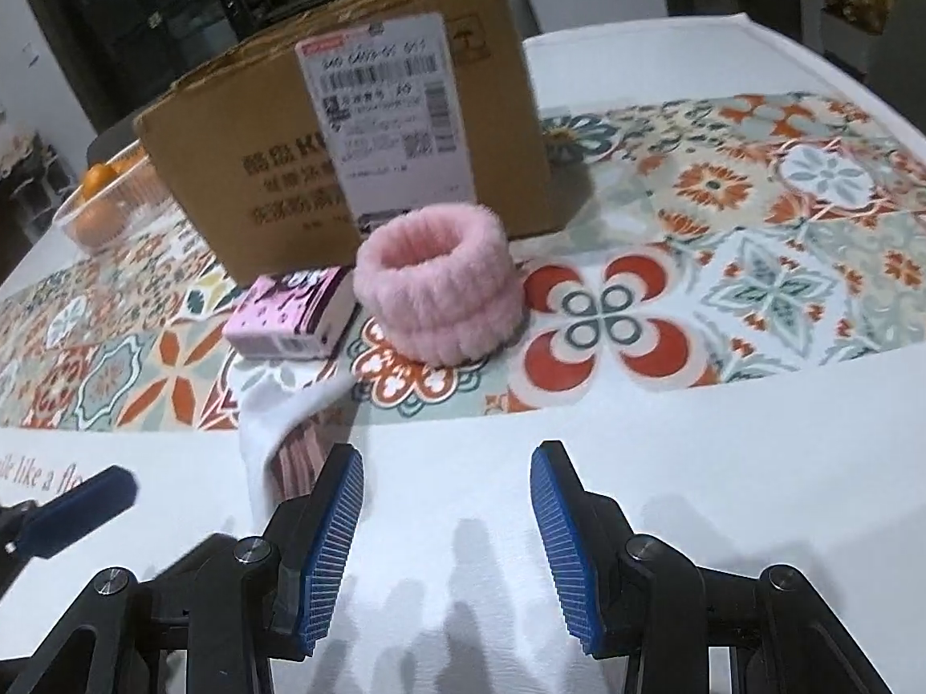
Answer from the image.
Operator: If the fluffy pink headband were shoved sideways into the pink tissue pack, which side of the fluffy pink headband would take the hit, left or right, as the camera sees it?
Robot: left
Operator: To hold on to the pink tissue pack for as long as possible while panning, which way should the camera go, right or left?
Robot: left
